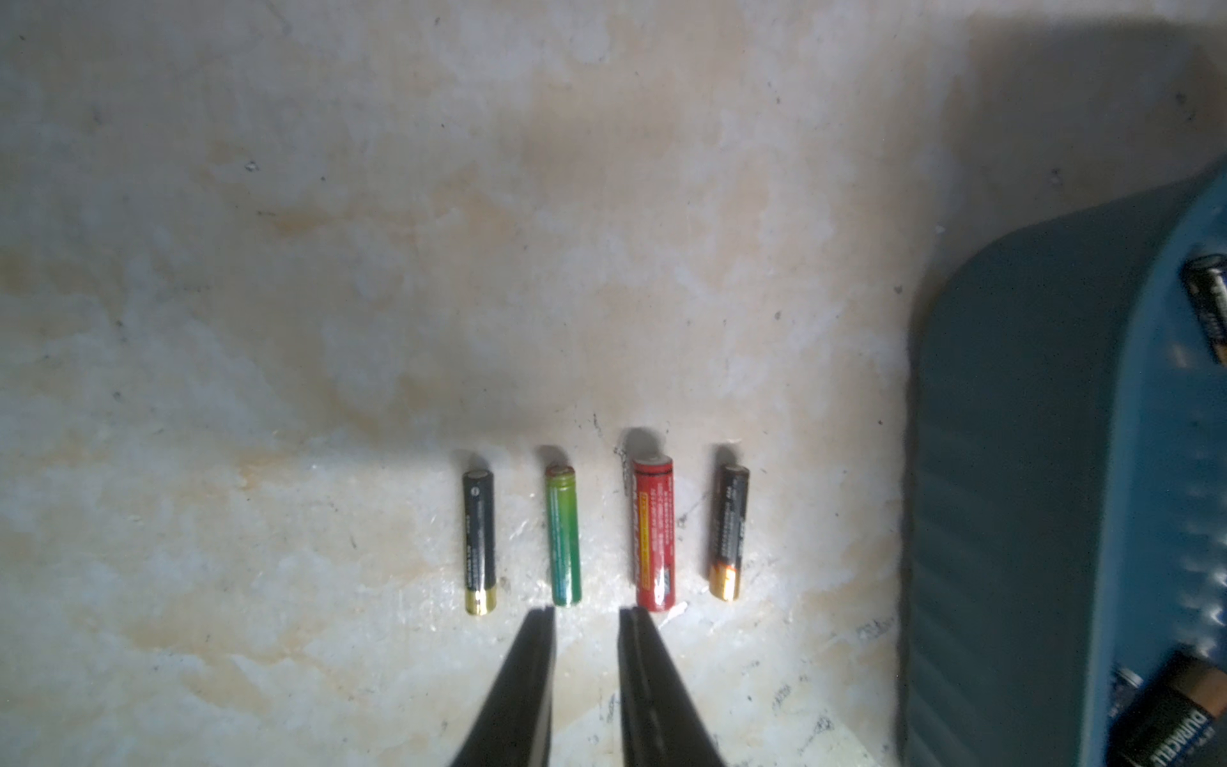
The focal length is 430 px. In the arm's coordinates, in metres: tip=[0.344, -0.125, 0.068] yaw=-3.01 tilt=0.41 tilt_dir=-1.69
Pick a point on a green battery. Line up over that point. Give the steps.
Green battery: at (560, 475)
Spot straight below the gripper: (583, 536)
Gap right in the image ≈ -0.007 m
Gap up in the image ≈ 0.020 m
Image right, in the arm's axes = (cos(yaw), sin(yaw)) = (cos(-3.01), sin(-3.01)) = (-0.991, -0.131)
Image up, in the arm's axes = (-sin(yaw), cos(yaw)) = (0.131, -0.991)
Move = gap right × image right + gap up × image up = -0.007 × (-0.991, -0.131) + 0.020 × (0.131, -0.991) = (0.010, -0.019) m
Goal = tip + move = (0.344, -0.125) + (0.010, -0.019) = (0.354, -0.144) m
Length of the move = √(0.010² + (-0.019)²) = 0.021 m
Lined up already (within 0.02 m)? 0.021 ≥ 0.02, so no
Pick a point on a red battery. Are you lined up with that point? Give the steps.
Red battery: at (654, 470)
Spot straight below the gripper: (583, 536)
Gap right in the image ≈ 0.021 m
Gap up in the image ≈ 0.021 m
Image right, in the arm's axes = (cos(yaw), sin(yaw)) = (cos(-3.01), sin(-3.01)) = (-0.991, -0.131)
Image up, in the arm's axes = (-sin(yaw), cos(yaw)) = (0.131, -0.991)
Move = gap right × image right + gap up × image up = 0.021 × (-0.991, -0.131) + 0.021 × (0.131, -0.991) = (-0.018, -0.024) m
Goal = tip + move = (0.344, -0.125) + (-0.018, -0.024) = (0.326, -0.149) m
Length of the move = √((-0.018)² + (-0.024)²) = 0.030 m
Lined up (within 0.02 m)? 0.030 ≥ 0.02, so no
